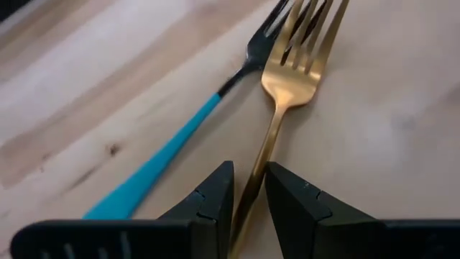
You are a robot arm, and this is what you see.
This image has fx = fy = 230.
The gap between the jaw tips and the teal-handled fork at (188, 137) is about 34 millimetres.
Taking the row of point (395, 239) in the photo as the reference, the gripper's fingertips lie above it.
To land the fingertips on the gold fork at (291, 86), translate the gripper 16 millimetres right, 39 millimetres up and 6 millimetres forward.
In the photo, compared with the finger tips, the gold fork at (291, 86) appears higher.
